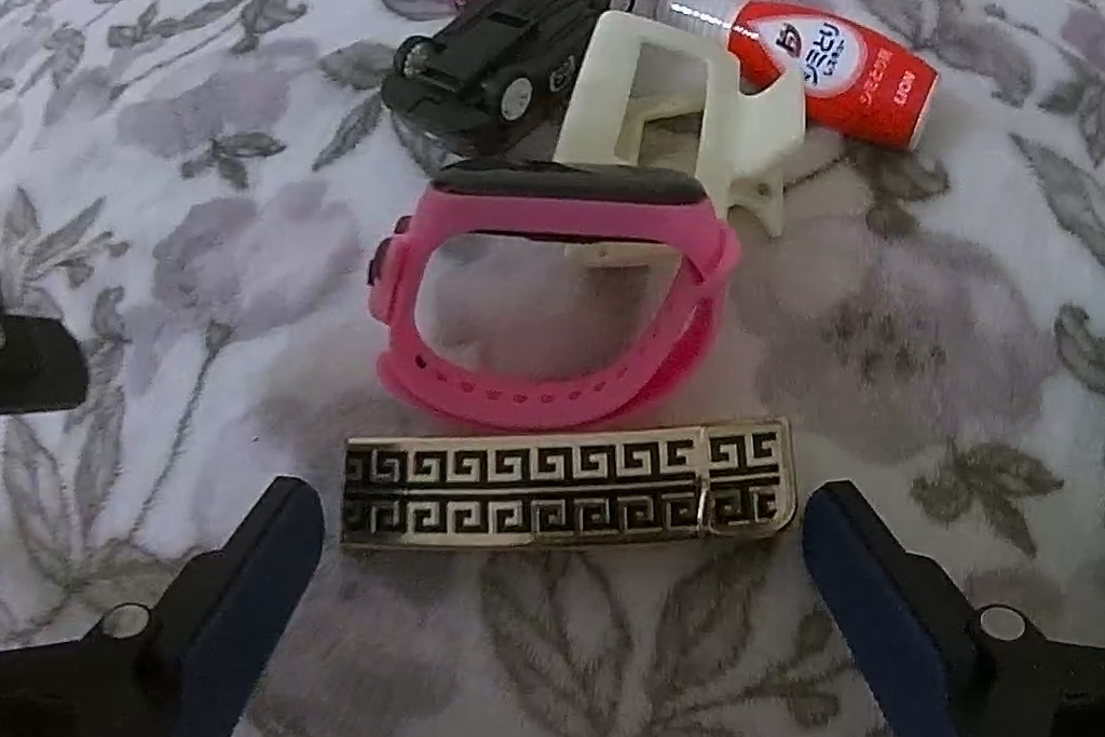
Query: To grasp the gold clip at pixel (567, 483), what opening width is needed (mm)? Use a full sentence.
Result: The physical width of the gold clip at pixel (567, 483) comes out to 20 mm.
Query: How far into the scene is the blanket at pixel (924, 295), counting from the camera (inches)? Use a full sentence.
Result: The blanket at pixel (924, 295) is at a depth of 5.1 in.
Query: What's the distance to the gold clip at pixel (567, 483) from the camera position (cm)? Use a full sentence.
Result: The distance between the lens and the gold clip at pixel (567, 483) is 11.0 cm.
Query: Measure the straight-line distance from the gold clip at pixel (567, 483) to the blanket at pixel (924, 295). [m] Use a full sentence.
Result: Measured in 3D, the distance from the gold clip at pixel (567, 483) to the blanket at pixel (924, 295) is 0.087 m.
